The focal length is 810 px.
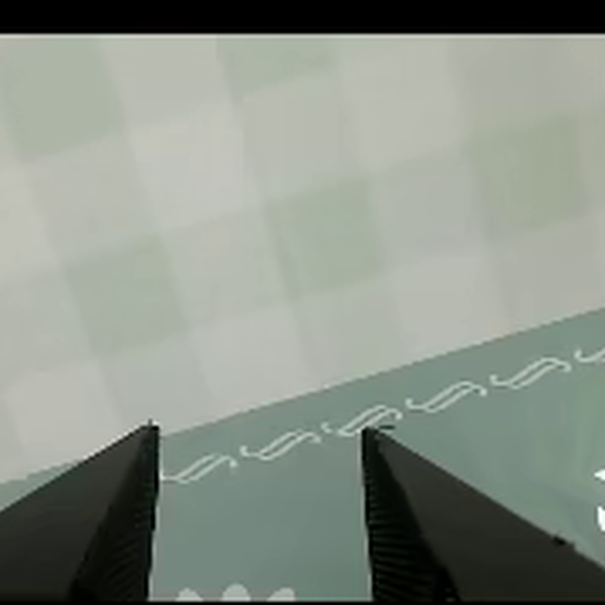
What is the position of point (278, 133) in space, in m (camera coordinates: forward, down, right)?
(0.296, -0.061, -0.009)

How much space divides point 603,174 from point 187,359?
0.17 m

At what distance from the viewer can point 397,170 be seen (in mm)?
304

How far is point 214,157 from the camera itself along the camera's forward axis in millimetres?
296

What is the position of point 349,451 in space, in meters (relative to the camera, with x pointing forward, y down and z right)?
(0.334, 0.061, 0.020)

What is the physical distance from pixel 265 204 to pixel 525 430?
144 millimetres

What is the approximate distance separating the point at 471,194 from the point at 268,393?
0.361ft

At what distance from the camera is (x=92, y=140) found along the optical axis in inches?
11.42

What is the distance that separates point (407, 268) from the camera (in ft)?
1.03

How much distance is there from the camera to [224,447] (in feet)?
1.08

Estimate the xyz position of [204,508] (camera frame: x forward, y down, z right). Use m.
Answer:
(0.335, 0.086, -0.041)

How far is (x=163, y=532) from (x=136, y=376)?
7.0 cm

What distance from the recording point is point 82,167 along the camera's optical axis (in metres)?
0.29

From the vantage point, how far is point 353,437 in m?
0.33

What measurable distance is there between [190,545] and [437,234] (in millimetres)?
164

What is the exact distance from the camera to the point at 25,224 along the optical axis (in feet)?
0.97

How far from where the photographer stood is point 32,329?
307 millimetres

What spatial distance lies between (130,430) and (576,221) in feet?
0.63
